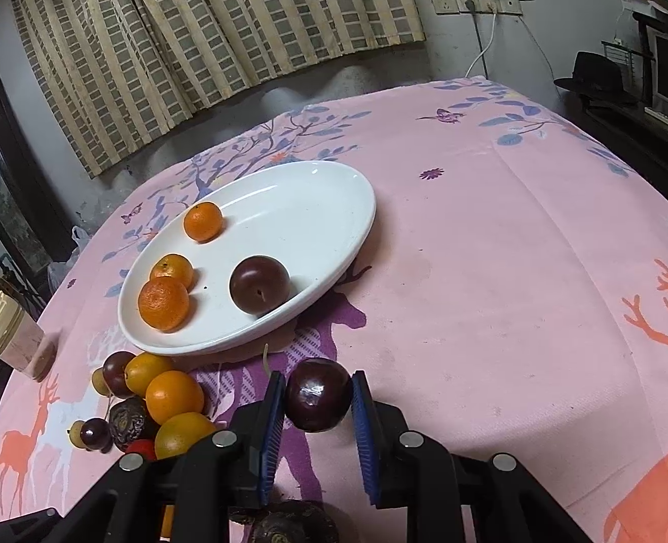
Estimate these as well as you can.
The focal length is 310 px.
Operator: Camera distance of the dark plum near 317,405 (cm)? Answer in JSON.
Robot: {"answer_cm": 10.4}
Operator: What is the distance between the camera and the white plate near 358,241 (cm)? Answer in JSON.
Robot: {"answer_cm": 20.1}
Operator: Camera distance of the spot at 382,394 (cm)? Answer in JSON.
Robot: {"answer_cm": 15.3}
Operator: The spot at 250,138 or the spot at 247,85: which one is farther away from the camera? Answer in JSON.
Robot: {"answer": "spot at 247,85"}
Operator: How far back from the lens is the spot at 303,445 (cm)? Answer in JSON.
Robot: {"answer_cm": 14.4}
Operator: Check: the spot at 131,436 nearer than 25 cm to camera? Answer in JSON.
Robot: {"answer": true}
Operator: In the actual world, the spot at 250,138 is how far from the dark plum near 317,405 (cm)? Answer in JSON.
Robot: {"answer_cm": 61.2}
Operator: please estimate depth for the spot at 100,436
(Unit: cm) Answer in JSON.
Robot: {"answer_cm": 16.4}
